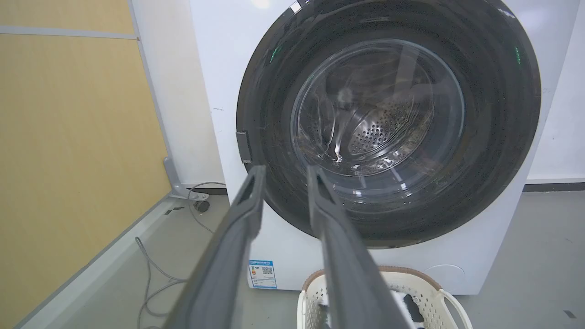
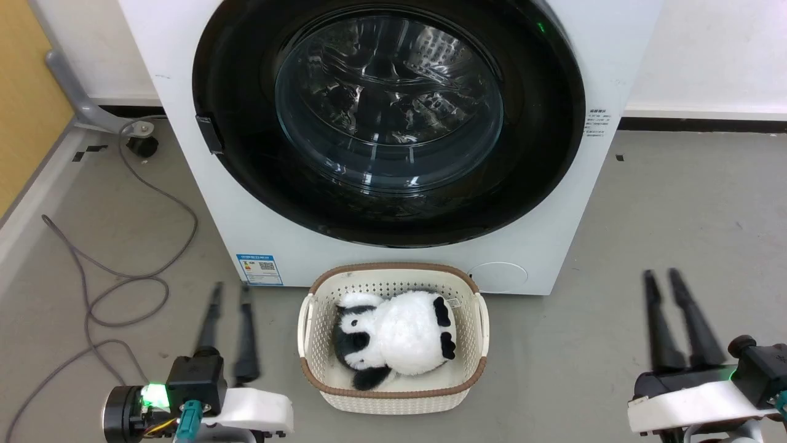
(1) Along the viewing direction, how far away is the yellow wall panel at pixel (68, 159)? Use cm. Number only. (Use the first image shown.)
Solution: 66.0
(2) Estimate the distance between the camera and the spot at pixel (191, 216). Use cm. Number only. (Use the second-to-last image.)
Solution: 104.9
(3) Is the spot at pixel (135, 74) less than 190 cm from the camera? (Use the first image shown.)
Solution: Yep.
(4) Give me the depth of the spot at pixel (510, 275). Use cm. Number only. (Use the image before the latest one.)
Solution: 61.7
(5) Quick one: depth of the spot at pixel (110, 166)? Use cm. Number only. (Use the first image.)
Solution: 80.0
